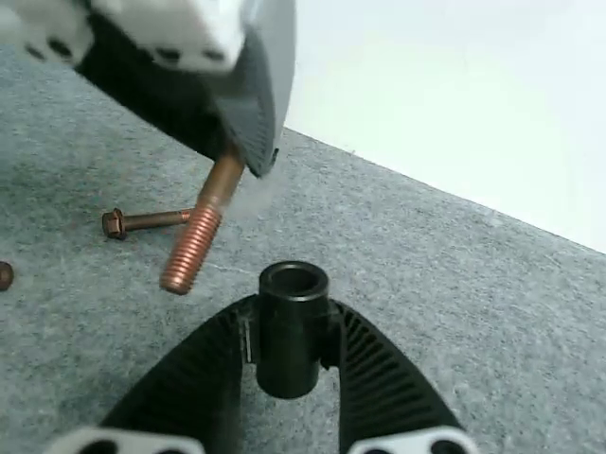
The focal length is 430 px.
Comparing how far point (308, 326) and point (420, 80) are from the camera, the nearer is point (308, 326).
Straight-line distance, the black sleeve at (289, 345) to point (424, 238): 25 cm.
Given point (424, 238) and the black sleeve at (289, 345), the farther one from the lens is point (424, 238).
